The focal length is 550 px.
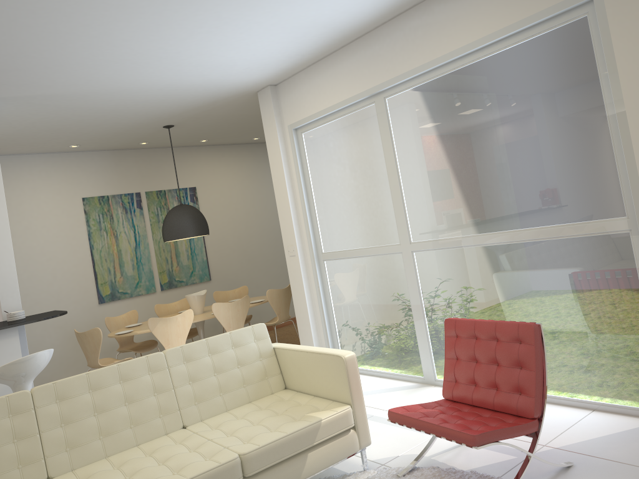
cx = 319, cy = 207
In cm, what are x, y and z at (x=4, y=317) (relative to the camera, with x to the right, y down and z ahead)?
(-276, 96, 483)

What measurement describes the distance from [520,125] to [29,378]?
3941 mm

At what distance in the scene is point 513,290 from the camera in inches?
163

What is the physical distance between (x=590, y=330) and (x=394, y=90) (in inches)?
97.1

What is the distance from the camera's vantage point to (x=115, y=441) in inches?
127

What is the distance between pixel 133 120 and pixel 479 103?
4.20 m

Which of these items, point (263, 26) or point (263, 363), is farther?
point (263, 26)

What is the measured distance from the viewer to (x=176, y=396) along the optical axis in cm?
350

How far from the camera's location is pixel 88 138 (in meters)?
7.12

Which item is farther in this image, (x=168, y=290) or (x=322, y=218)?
(x=168, y=290)

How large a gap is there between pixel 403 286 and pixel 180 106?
3.31 metres

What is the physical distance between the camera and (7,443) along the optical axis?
116 inches

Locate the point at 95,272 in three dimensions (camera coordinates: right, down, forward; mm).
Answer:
(-3124, 910, 7692)

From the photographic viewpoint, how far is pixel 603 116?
350cm

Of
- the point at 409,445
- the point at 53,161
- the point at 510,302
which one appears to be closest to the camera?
the point at 409,445

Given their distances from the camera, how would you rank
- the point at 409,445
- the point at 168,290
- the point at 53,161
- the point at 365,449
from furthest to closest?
1. the point at 168,290
2. the point at 53,161
3. the point at 409,445
4. the point at 365,449

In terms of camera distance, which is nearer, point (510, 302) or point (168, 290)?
point (510, 302)

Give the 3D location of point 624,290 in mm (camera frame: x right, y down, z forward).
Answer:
(1942, 536, 3519)

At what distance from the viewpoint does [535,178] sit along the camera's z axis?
391cm

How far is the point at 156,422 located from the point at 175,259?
17.1ft

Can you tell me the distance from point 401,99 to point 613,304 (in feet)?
7.62

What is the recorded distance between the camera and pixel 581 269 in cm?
372

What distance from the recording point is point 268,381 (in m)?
3.89
